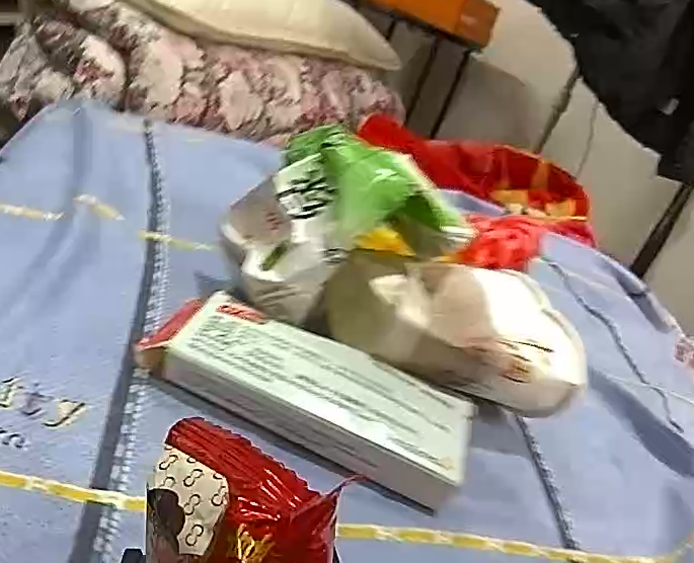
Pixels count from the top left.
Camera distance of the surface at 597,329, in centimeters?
approx. 41.4 centimeters
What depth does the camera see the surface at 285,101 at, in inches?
approx. 44.1 inches
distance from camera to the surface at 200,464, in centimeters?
approx. 10.1 centimeters
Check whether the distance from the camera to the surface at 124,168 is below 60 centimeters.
yes
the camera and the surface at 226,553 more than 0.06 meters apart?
yes
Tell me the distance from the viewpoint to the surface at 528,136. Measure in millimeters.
approx. 1639 millimeters
